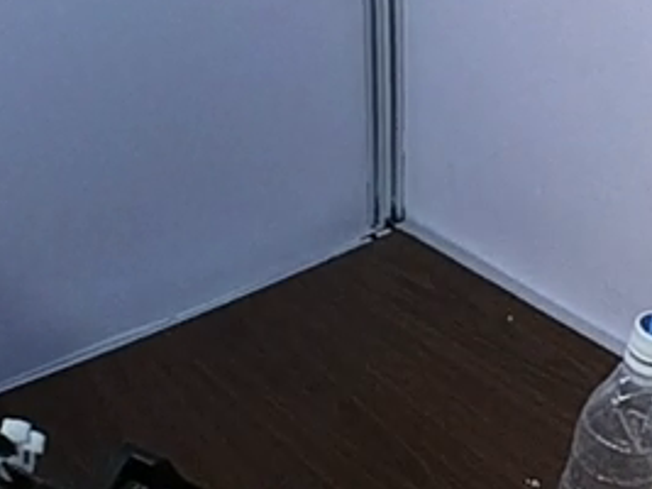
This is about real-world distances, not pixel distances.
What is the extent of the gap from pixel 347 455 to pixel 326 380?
0.314ft

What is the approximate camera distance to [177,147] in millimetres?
793

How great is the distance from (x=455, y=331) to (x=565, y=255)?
13.2 cm

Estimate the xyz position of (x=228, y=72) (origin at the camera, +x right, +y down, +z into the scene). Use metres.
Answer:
(-0.095, -0.167, 0.792)

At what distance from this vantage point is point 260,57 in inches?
31.74

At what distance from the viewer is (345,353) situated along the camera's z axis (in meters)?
0.759

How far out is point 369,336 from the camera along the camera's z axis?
77.9 cm

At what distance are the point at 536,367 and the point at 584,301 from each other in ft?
0.350

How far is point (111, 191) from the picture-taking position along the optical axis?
76.9 centimetres

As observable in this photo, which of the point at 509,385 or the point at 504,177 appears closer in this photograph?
the point at 509,385

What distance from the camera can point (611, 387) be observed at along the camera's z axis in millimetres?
450

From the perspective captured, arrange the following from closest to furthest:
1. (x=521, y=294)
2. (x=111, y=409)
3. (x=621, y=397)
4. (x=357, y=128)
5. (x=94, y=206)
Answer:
(x=621, y=397)
(x=111, y=409)
(x=94, y=206)
(x=521, y=294)
(x=357, y=128)

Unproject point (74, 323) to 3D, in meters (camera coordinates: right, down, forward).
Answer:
(-0.250, 0.083, 0.804)

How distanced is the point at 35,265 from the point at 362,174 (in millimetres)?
394

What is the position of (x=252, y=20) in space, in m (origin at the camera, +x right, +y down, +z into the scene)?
(-0.071, -0.217, 0.783)

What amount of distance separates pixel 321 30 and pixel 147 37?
200 mm

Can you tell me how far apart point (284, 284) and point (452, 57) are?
29.0 centimetres

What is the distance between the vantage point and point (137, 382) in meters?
0.725

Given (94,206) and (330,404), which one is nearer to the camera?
(330,404)

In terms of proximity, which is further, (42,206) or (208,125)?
(208,125)

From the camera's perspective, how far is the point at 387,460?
0.643 meters

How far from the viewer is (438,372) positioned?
2.398 ft

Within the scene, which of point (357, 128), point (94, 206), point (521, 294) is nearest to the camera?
point (94, 206)
